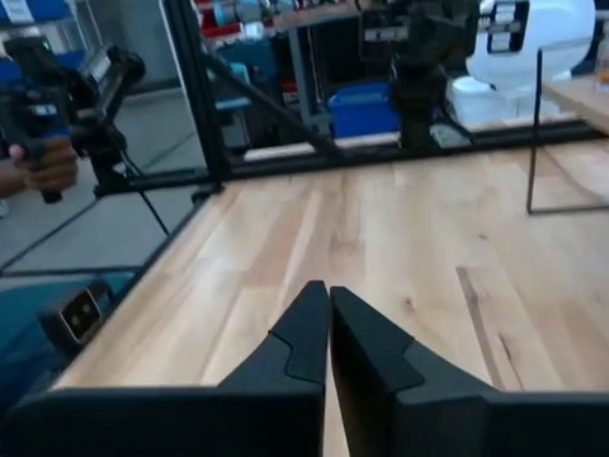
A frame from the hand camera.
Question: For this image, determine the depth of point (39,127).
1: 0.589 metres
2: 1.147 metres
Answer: 1

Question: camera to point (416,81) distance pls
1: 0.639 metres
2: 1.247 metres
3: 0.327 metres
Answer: 1

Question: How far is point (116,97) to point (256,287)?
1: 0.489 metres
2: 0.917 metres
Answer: 1

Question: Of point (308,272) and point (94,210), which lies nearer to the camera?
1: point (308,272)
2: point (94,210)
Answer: 1

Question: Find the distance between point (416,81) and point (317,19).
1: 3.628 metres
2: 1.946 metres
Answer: 2

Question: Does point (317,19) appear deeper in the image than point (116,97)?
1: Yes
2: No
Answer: 1

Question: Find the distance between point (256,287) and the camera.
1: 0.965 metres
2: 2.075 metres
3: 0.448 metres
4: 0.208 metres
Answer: 3

